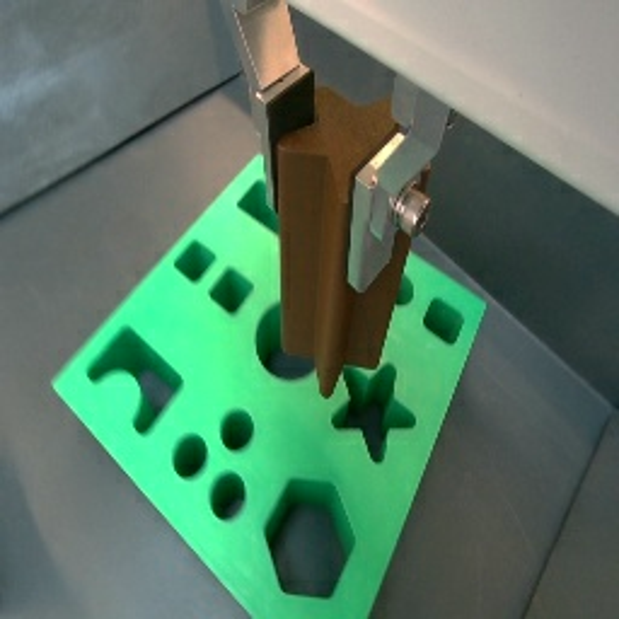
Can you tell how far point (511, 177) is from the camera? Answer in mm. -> 313 mm
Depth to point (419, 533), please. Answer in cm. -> 27.0 cm
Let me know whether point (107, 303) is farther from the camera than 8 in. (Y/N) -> Y
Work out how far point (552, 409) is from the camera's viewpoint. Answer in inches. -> 12.4 in
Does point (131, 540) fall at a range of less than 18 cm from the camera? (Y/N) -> N
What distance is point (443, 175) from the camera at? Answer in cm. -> 35.6 cm
